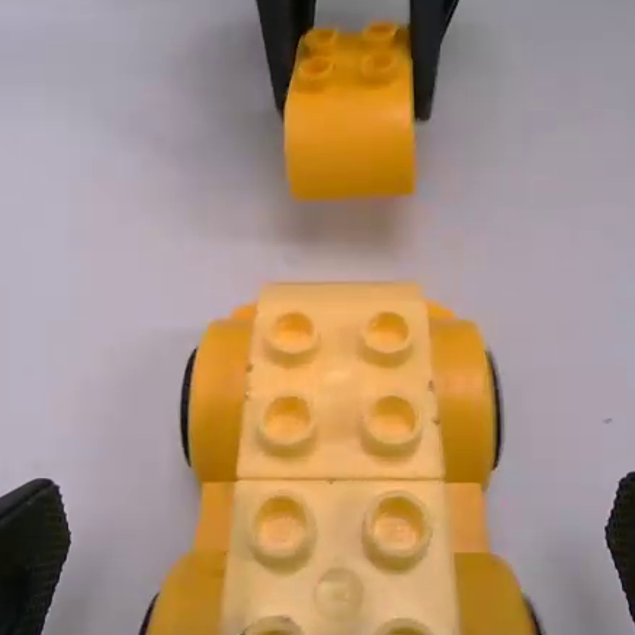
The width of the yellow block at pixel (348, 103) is 3.0 cm.
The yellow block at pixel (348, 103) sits 13.7 cm from the camera.
